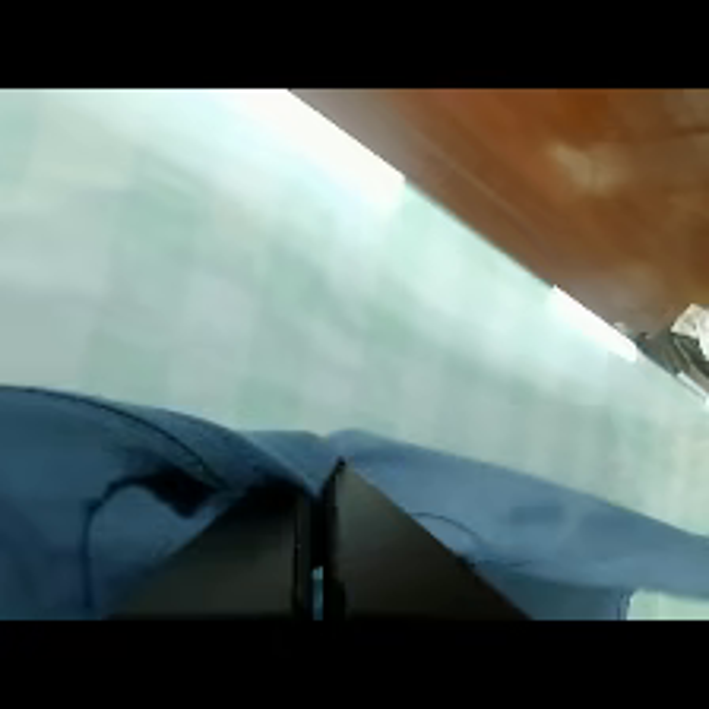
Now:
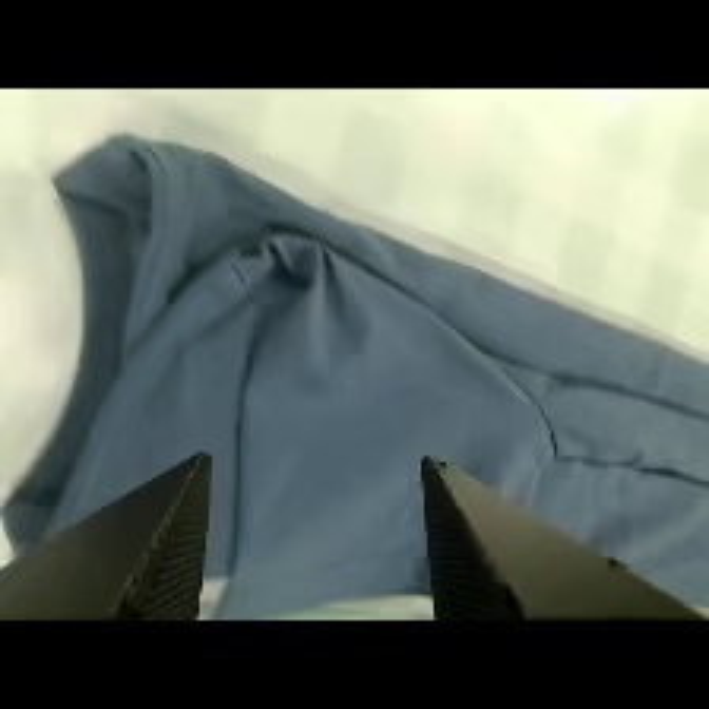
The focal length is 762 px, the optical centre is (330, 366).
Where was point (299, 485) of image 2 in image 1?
out of view
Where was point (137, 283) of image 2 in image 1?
out of view
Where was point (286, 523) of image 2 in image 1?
out of view
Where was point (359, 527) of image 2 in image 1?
out of view
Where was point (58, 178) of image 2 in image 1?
out of view
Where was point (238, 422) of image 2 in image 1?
out of view
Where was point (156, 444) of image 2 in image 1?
out of view
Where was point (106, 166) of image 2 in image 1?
out of view
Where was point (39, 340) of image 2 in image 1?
out of view
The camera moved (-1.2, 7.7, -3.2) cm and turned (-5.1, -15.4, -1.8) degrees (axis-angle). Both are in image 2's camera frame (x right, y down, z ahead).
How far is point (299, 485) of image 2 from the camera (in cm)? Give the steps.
Match in image 1: out of view, so can't triangulate
Depth by eye ≈ 35.0 cm
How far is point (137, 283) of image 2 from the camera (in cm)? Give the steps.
Match in image 1: out of view, so can't triangulate
Depth by eye ≈ 29.9 cm
